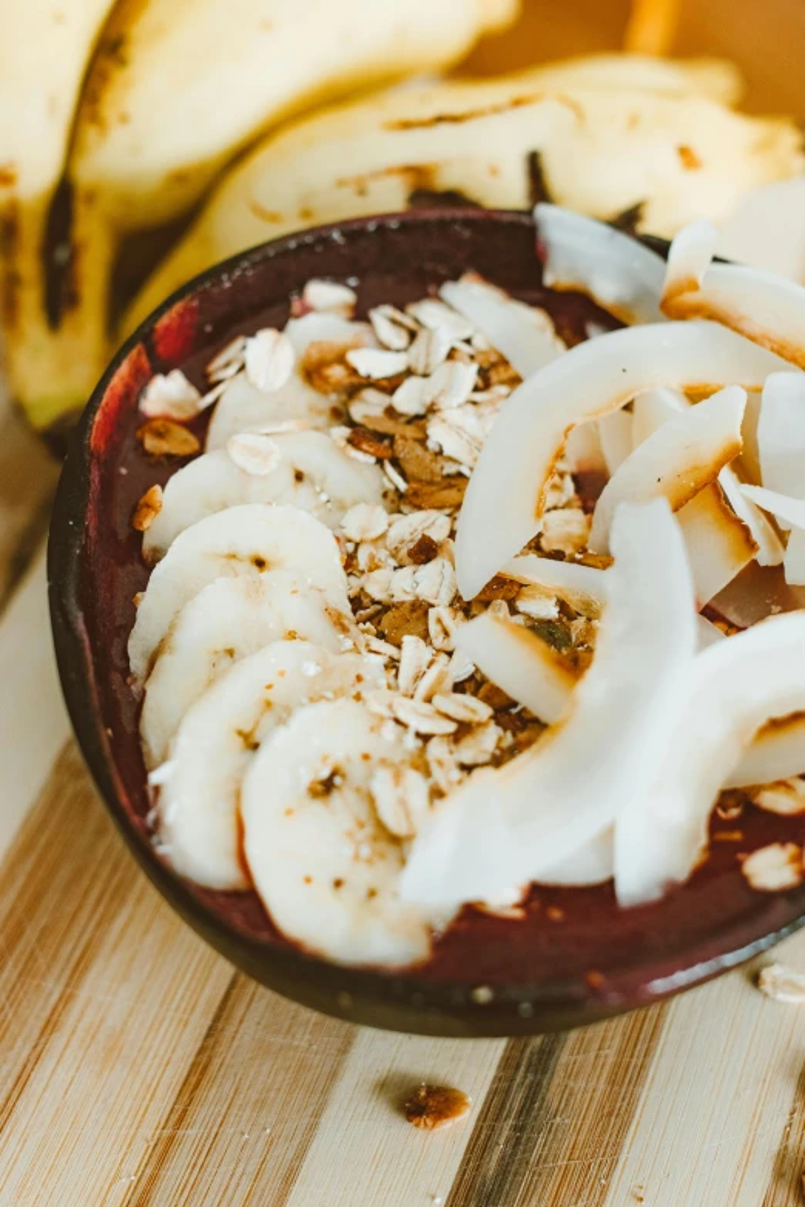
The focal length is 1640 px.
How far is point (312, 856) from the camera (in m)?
0.220
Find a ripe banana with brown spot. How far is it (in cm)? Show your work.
Position in the image: (497, 156)
Opposite edges: (205, 207), (788, 124)
Size in the image = sqrt((788 - 205)^2 + (207 - 124)^2) = 589 px
True size: about 10.6 cm
Distance from the camera = focal length * true size / size in the image = 1640 * 10.6 / 589 = 29.5 cm
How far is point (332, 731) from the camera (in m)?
0.226
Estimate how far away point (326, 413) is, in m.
0.271
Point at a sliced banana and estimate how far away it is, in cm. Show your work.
Position in the image: (330, 839)
Opposite edges: (303, 709), (358, 962)
Size in the image = sqrt((358 - 303)^2 + (962 - 709)^2) = 259 px
True size: about 3.5 cm
Distance from the camera = focal length * true size / size in the image = 1640 * 3.5 / 259 = 22.2 cm
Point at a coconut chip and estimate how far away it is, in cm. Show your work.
Position in the image: (589, 728)
Opposite edges: (454, 904), (682, 546)
Size in the image = sqrt((682 - 454)^2 + (904 - 546)^2) = 424 px
True size: about 5.7 cm
Distance from the camera = focal length * true size / size in the image = 1640 * 5.7 / 424 = 22.0 cm
